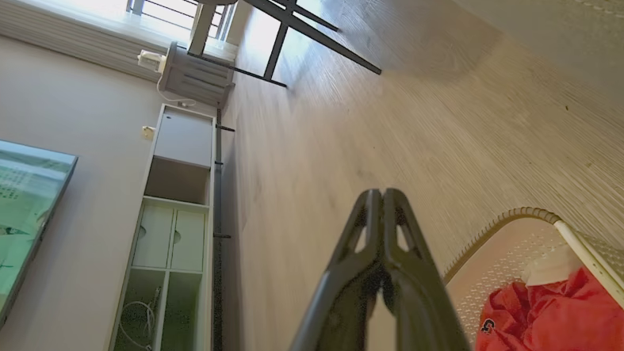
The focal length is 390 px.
1.2 m: is pixel (47, 276) farther than that from the camera? (yes/no)
Answer: yes
Pixel (376, 58) — depth? A rough figure will do.
Answer: approximately 1.1 m
closer to camera: pixel (614, 3) or pixel (529, 254)?
Answer: pixel (614, 3)
I want to know how far pixel (294, 49) is from the camera. A rough figure will do.
Answer: approximately 2.0 m
Of pixel (238, 94) and pixel (199, 293), which has the smaller depth?
Answer: pixel (199, 293)
How far is pixel (614, 3) to pixel (529, 254)? A rough figure will do.
Answer: approximately 0.3 m
